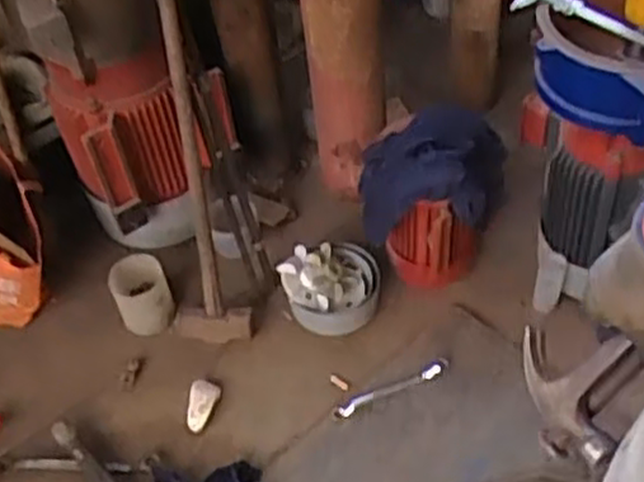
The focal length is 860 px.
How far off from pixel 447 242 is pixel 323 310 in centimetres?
27.8

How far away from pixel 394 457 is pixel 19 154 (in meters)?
0.96

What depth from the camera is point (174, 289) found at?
6.089 feet

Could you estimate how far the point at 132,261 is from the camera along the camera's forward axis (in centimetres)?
171.9

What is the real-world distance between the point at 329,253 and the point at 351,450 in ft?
1.33

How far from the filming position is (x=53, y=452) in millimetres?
1610

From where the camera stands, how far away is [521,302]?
177.2 centimetres

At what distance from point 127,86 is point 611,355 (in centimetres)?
112.6

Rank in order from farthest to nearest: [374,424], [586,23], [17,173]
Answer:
1. [17,173]
2. [374,424]
3. [586,23]

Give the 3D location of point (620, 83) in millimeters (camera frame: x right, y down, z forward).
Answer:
(458, -241, 1332)

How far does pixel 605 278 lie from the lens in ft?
2.27

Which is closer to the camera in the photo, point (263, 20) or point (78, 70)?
point (78, 70)

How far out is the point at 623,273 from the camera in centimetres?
67.8

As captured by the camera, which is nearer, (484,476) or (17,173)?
(484,476)

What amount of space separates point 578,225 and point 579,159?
0.15 metres

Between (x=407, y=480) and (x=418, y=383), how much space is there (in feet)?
0.67

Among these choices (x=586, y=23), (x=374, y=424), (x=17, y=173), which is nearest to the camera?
(x=586, y=23)

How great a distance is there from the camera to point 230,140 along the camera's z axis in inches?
68.54

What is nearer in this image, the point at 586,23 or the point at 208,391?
the point at 586,23

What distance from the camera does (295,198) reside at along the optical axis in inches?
78.06

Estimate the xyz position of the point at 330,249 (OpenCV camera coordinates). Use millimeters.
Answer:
(18, 18, 1737)

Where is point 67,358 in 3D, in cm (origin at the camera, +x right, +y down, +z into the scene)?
(-53.6, 24.9, 181.7)

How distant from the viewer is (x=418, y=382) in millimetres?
1641
